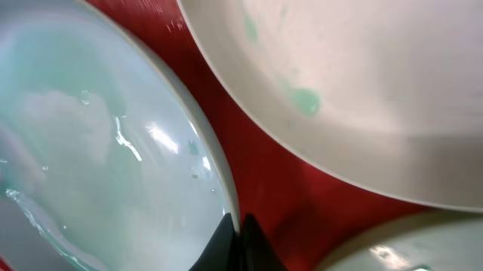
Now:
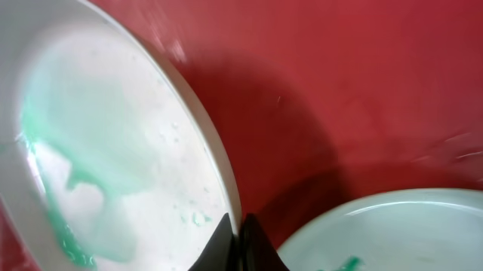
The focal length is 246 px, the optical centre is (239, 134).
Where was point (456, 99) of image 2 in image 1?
out of view
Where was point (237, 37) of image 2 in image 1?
out of view
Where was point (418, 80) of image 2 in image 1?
out of view
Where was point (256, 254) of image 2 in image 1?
on the gripper
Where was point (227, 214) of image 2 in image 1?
on the gripper
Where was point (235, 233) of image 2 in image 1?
on the gripper
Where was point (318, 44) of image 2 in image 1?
out of view
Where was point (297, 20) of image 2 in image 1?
out of view
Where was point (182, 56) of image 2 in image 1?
out of view
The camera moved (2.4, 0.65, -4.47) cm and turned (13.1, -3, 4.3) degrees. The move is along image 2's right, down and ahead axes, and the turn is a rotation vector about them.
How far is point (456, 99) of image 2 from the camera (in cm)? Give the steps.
In image 1: out of view, so can't triangulate
Estimated depth ≈ 11.2 cm
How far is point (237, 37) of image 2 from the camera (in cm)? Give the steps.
In image 1: out of view, so can't triangulate
Estimated depth ≈ 13.3 cm
